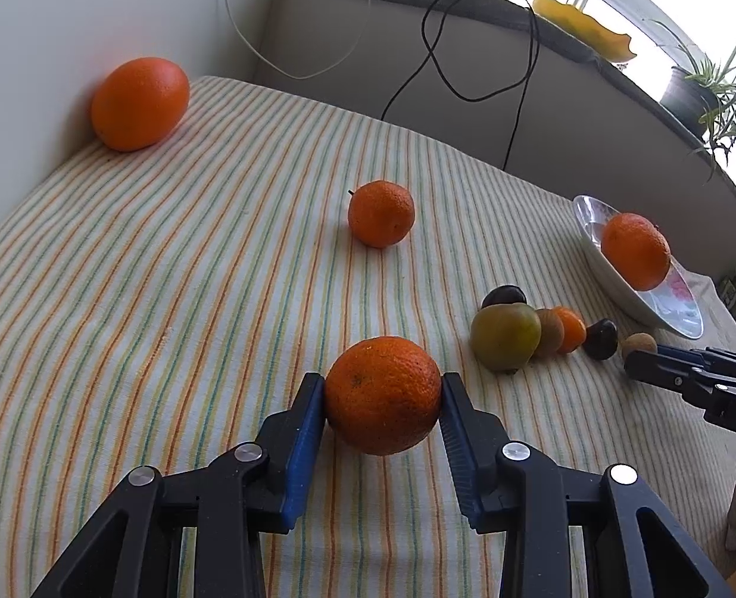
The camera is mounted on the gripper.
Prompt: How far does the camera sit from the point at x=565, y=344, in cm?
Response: 18.5cm

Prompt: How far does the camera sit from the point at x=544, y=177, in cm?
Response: 55.2cm

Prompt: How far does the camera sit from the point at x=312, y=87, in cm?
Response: 47.9cm

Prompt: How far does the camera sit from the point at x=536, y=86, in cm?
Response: 44.1cm

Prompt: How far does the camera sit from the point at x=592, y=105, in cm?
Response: 44.3cm

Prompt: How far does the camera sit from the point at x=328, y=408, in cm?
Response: 11.0cm

